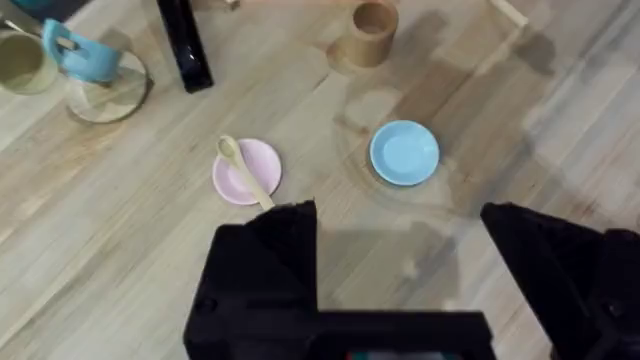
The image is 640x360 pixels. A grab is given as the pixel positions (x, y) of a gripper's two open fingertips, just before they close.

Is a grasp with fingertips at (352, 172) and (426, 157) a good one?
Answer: No

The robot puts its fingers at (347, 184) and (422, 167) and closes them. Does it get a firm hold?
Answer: No

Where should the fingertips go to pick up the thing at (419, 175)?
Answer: [[370, 134], [435, 176]]

